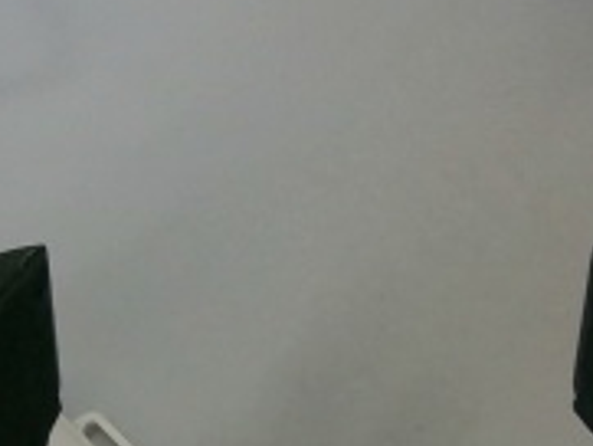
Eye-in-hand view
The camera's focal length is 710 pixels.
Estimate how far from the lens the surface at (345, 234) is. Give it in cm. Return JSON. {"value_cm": 23.6}
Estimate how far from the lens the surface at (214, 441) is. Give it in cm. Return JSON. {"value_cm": 19.1}
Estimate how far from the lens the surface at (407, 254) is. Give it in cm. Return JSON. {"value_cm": 23.2}
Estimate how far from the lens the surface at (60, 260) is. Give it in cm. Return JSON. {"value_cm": 22.7}
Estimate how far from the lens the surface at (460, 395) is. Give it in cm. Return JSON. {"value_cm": 20.1}
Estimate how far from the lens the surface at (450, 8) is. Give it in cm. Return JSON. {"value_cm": 31.7}
